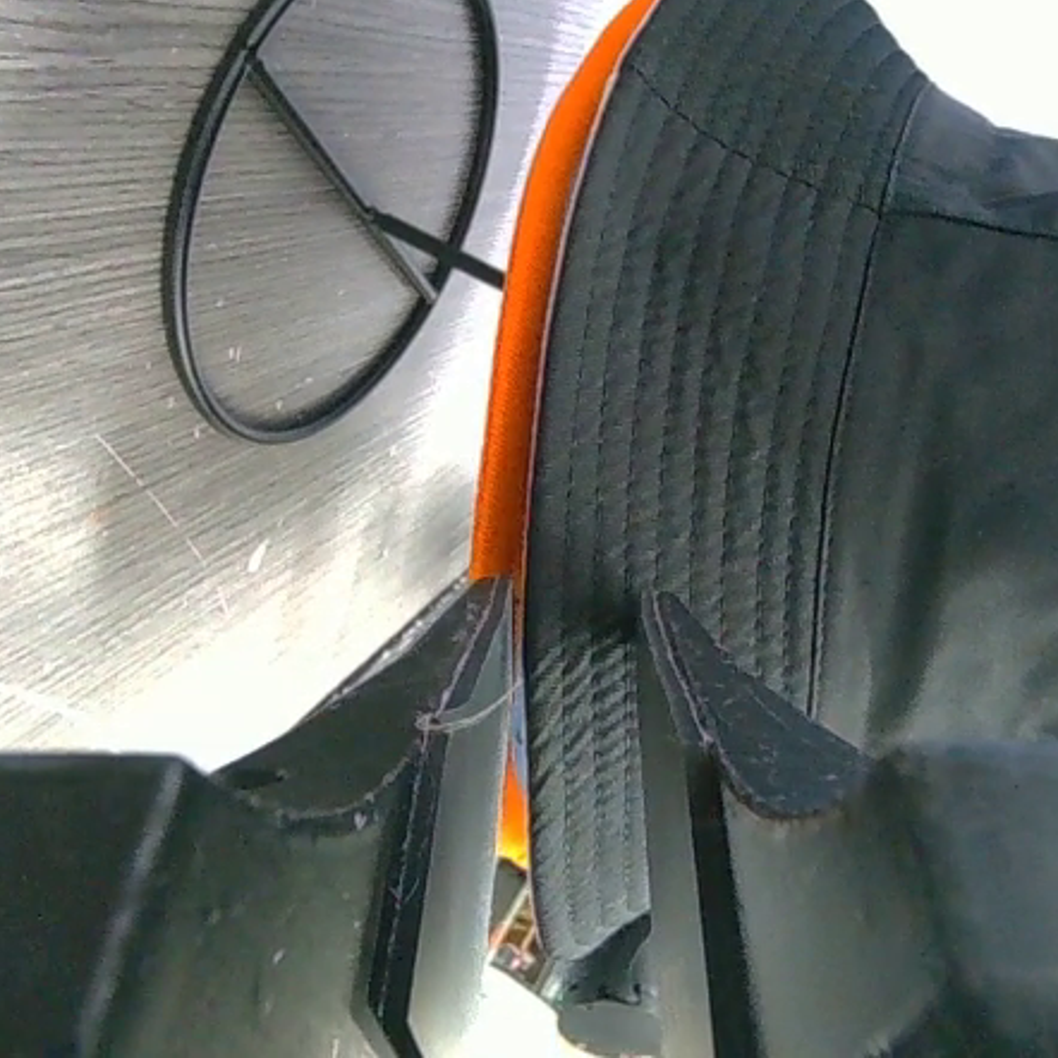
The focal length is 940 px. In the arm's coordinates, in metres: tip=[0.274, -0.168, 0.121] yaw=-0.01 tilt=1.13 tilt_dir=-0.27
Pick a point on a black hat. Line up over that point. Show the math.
Black hat: pixel (963, 410)
Where the gripper would land: (18, 326)
Offset right in the picture ~ 0.062 m
Offset up in the picture ~ 0.000 m
Picture right, in the arm's axes = (cos(yaw), sin(yaw)) = (cos(-0.01), sin(-0.01)) = (1.000, -0.010)
Picture up, in the arm's axes = (-sin(yaw), cos(yaw)) = (0.010, 1.000)
Move = offset right * picture right + offset up * picture up = 0.062 * (1.000, -0.010) + 0.000 * (0.010, 1.000) = (0.062, -0.001) m
Target = tip + move = (0.274, -0.168) + (0.062, -0.001) = (0.336, -0.169) m
Length of the move = sqrt(0.062**2 + (-0.001)**2) = 0.062 m
Lined up before the move (within 0.02 m)? 0.062 >= 0.02, so no
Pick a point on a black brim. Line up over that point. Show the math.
Black brim: pixel (762, 99)
Where the gripper would land: (18, 326)
Offset right in the picture ~ 0.094 m
Offset up in the picture ~ 0.020 m
Picture right, in the arm's axes = (cos(yaw), sin(yaw)) = (cos(-0.01), sin(-0.01)) = (1.000, -0.010)
Picture up, in the arm's axes = (-sin(yaw), cos(yaw)) = (0.010, 1.000)
Move = offset right * picture right + offset up * picture up = 0.094 * (1.000, -0.010) + 0.020 * (0.010, 1.000) = (0.094, 0.019) m
Target = tip + move = (0.274, -0.168) + (0.094, 0.019) = (0.368, -0.149) m
Length of the move = sqrt(0.094**2 + 0.019**2) = 0.096 m
Lined up before the move (within 0.02 m)? 0.096 >= 0.02, so no
